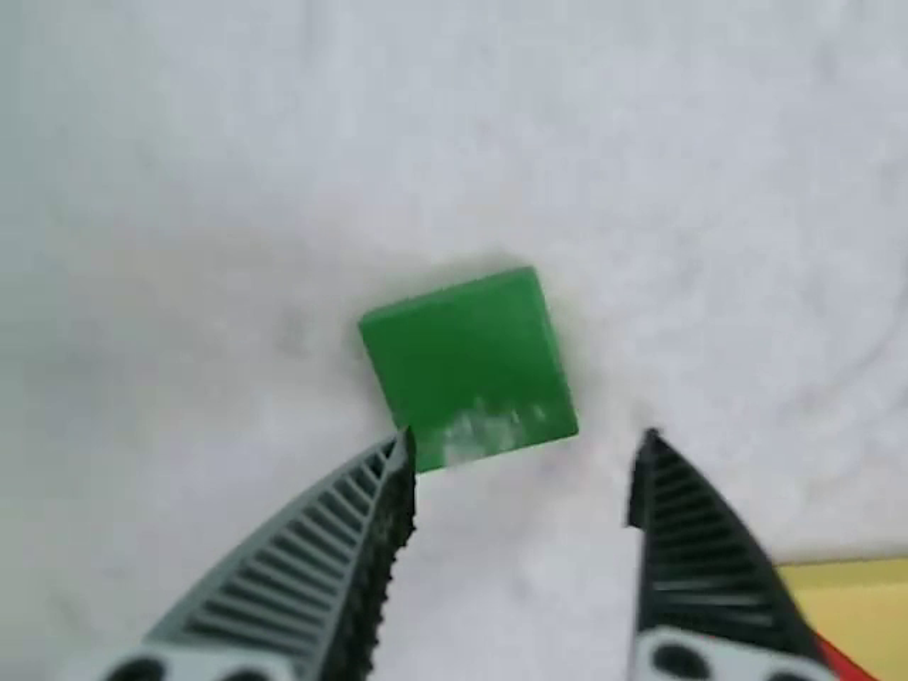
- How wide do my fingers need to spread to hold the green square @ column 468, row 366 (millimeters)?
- 36 millimeters
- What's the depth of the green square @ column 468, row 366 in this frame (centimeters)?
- 12.8 centimeters
